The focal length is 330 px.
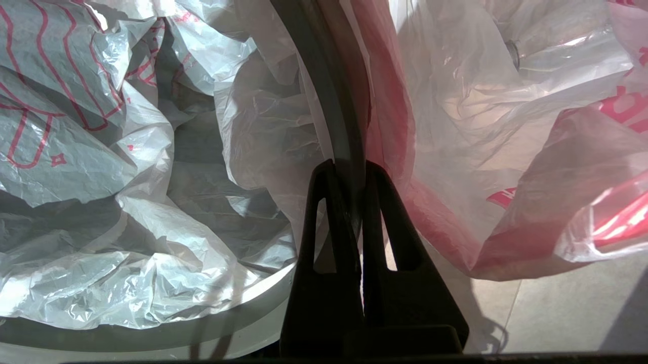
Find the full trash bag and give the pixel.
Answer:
[481,126]

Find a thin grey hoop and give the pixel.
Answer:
(324, 101)

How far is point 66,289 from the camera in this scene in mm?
160

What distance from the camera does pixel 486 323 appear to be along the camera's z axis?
0.568 metres

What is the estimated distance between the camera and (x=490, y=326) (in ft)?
1.870

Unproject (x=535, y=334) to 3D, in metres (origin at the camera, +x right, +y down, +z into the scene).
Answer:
(0.373, 0.268, 0.574)

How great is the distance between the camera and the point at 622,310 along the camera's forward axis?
0.533m

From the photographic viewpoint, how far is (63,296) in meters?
0.159

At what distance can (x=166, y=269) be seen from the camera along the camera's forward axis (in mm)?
172

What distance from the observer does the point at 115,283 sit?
0.168 meters

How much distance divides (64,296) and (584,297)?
0.669 metres

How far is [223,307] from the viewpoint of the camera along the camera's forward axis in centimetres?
17.4

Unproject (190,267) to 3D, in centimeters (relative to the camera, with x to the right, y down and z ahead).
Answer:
(-7.0, 4.4, 17.1)
